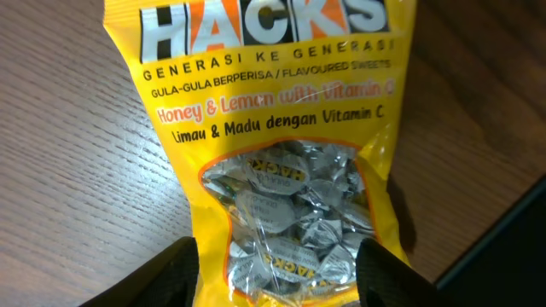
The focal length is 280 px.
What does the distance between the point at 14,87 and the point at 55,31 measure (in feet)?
0.110

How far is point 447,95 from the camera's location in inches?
4.83

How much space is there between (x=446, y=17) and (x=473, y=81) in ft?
0.100

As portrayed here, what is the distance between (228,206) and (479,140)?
0.395 ft

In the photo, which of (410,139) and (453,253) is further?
(453,253)

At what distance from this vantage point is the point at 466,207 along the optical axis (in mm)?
142

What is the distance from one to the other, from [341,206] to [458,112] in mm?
75

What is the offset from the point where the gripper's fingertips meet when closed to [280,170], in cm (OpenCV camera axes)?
(0.3, -2.8, 0.0)

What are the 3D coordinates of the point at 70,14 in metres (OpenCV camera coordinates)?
(-0.083, -0.057, 0.111)

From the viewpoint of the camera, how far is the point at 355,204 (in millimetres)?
101

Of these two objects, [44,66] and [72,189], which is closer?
[44,66]

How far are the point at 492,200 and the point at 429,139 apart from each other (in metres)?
0.051

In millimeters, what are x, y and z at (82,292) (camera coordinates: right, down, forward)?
(-114, 82, 162)

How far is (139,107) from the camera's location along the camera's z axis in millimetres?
125

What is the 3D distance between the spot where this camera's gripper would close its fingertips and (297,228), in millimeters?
12

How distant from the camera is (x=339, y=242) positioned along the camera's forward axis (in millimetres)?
103

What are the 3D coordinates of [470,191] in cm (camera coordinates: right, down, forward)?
(9.9, 1.9, 13.9)

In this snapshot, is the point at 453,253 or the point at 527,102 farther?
the point at 453,253

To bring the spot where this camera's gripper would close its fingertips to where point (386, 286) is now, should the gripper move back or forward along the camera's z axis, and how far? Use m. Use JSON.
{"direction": "back", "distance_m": 0.025}

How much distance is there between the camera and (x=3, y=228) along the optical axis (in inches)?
5.76

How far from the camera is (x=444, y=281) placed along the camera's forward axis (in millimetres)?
155

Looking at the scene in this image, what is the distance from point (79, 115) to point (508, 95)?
19.4cm

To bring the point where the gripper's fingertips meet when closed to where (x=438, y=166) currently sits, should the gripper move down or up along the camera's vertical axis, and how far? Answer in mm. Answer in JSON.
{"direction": "up", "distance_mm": 27}

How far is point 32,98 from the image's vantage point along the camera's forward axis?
12.3cm

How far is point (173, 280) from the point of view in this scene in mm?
76
